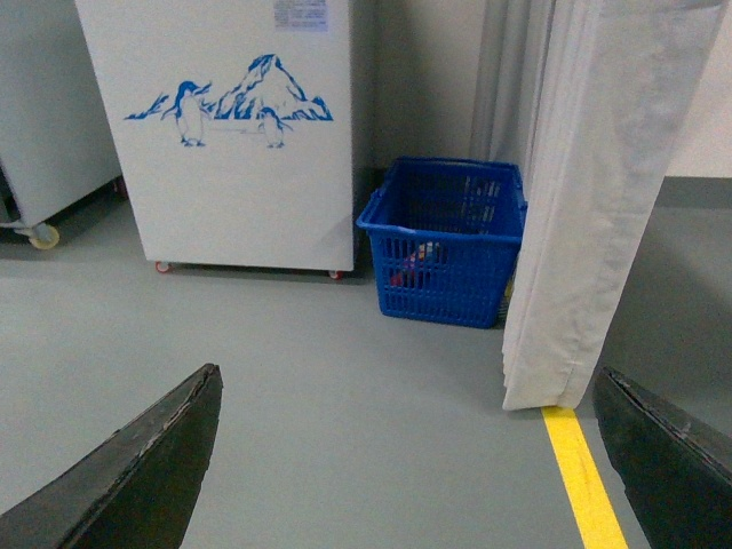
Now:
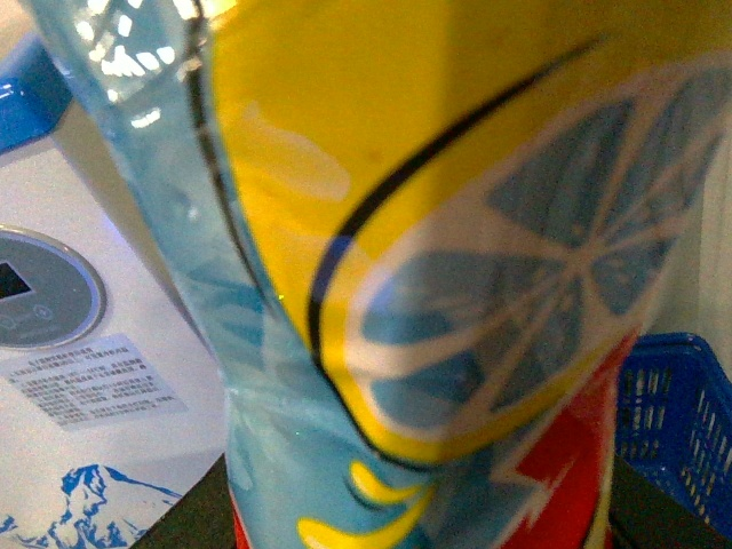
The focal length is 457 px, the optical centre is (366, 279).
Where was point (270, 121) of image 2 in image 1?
out of view
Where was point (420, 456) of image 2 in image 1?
out of view
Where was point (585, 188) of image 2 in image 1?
out of view
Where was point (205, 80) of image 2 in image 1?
out of view
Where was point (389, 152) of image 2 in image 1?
out of view
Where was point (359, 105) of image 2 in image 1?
out of view
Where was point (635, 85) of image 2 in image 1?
out of view
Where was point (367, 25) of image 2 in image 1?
out of view
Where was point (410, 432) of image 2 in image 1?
out of view
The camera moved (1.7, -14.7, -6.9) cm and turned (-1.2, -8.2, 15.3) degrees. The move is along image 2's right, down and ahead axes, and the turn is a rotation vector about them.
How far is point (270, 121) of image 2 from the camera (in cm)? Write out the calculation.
Match in image 1: out of view, so can't triangulate
Depth by eye ≈ 5.6 cm
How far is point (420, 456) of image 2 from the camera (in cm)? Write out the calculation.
Match in image 1: out of view, so can't triangulate
Depth by eye ≈ 6.1 cm
